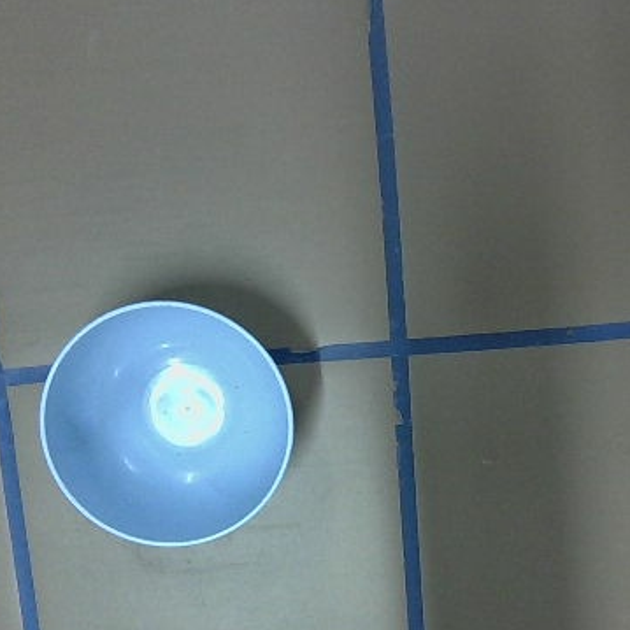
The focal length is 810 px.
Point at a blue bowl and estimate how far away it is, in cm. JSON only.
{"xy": [167, 418], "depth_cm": 49.9}
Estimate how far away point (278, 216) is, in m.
0.486
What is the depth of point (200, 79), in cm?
47.4
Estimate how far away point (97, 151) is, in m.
0.481
